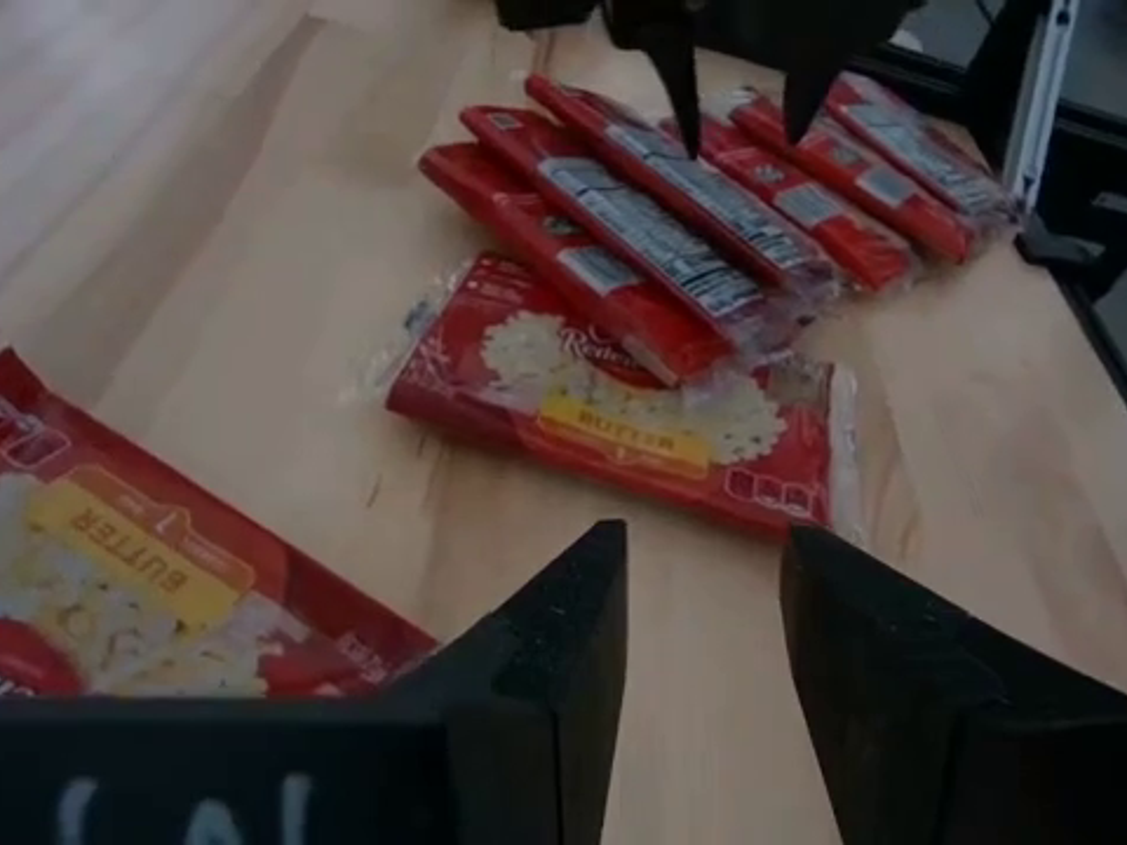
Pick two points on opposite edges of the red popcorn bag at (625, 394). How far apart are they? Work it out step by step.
True size ≈ 18.4 cm
Edge pixels: (407, 323), (856, 469)
Size in pixels = √((856 - 407)² + (469 - 323)²) = 472 px
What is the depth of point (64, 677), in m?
0.173
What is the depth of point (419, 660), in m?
0.201
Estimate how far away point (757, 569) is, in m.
0.261
